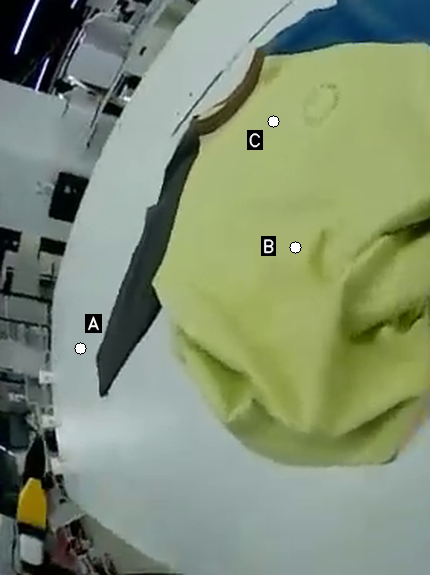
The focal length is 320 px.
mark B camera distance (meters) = 0.181
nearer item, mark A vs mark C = mark C
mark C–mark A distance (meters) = 0.725
